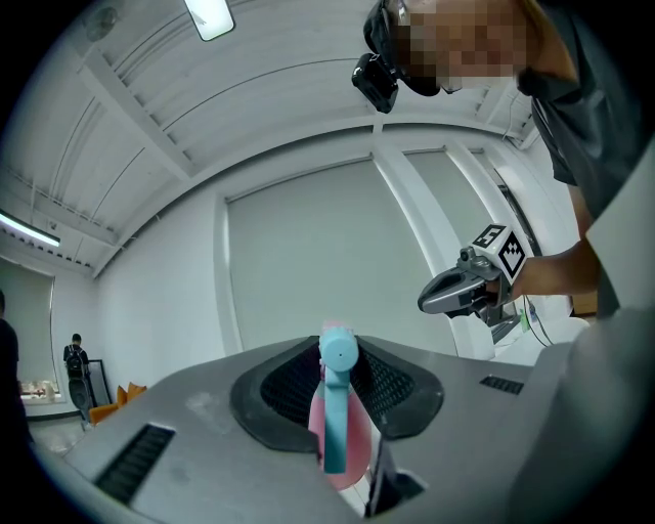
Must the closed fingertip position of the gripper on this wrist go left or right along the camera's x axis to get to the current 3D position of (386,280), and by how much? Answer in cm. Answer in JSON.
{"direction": "right", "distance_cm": 39.8}

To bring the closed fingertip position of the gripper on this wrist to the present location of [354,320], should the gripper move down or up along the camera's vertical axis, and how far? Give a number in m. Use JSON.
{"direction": "down", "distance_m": 0.348}

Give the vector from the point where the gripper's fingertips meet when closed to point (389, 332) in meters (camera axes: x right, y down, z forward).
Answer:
(0.404, 0.428, 0.851)

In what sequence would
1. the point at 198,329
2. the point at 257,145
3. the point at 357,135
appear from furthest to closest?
the point at 357,135
the point at 257,145
the point at 198,329

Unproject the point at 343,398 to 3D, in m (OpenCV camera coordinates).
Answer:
(0.011, 0.105, 0.095)

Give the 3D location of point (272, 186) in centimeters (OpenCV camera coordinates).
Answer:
(-54.4, -72.7, 136.0)

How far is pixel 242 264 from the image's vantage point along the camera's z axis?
117.9 centimetres

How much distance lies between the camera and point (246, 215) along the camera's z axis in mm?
1303

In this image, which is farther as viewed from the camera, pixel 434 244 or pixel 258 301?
pixel 258 301

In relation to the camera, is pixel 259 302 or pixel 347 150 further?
pixel 347 150

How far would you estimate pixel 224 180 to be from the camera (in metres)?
1.226

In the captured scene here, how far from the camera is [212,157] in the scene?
43.70 inches

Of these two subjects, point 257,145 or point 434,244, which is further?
point 257,145

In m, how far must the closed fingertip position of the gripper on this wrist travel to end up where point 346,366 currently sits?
0.026

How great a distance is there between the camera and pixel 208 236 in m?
1.079

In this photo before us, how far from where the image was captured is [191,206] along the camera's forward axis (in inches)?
47.73

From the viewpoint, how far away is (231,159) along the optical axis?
109.5cm

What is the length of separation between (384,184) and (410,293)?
37.75 inches

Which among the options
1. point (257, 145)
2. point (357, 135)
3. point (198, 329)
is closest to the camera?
point (198, 329)

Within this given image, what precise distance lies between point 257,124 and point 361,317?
1.804 metres

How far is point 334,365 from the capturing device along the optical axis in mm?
89

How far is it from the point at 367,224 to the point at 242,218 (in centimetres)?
112.6

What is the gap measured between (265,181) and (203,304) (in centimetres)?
121.5

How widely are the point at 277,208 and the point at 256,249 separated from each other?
16.02 inches

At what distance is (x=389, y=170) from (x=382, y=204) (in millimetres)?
331

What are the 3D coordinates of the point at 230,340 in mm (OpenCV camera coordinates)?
(-700, 561, 923)

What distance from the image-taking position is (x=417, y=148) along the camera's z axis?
4.422ft
